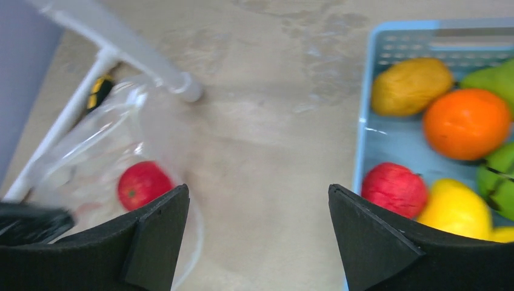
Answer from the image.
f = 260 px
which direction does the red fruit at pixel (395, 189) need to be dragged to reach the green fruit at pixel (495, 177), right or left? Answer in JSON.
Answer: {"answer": "right"}
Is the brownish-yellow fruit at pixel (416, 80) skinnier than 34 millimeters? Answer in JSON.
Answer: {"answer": false}
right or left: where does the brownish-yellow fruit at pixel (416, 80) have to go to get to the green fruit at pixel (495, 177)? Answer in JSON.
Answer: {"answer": "right"}
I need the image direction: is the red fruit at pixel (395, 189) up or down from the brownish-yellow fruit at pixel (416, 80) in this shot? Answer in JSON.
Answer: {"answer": "down"}
